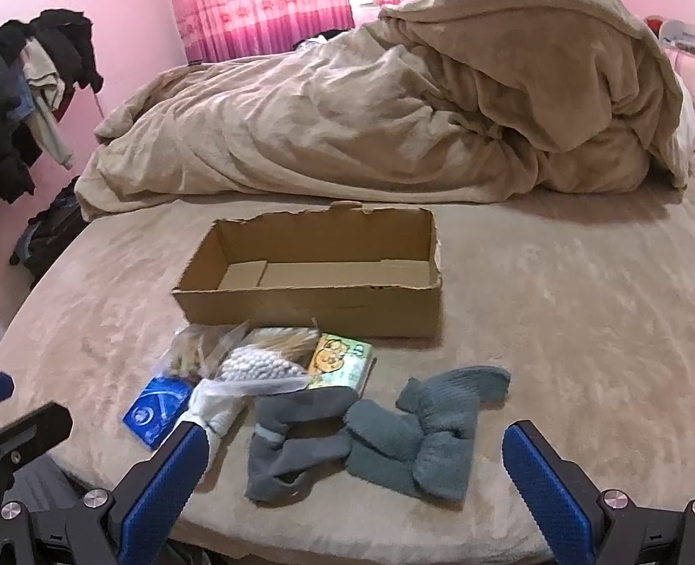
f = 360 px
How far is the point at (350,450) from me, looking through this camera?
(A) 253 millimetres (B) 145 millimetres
A
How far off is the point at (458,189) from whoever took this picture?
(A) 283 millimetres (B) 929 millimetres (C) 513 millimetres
C
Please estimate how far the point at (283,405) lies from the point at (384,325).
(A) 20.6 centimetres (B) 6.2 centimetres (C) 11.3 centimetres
C
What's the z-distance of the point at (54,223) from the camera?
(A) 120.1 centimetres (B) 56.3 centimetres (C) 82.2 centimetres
A
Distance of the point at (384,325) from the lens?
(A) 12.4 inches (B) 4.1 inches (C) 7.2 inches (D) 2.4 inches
A
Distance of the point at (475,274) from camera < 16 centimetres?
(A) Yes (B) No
B
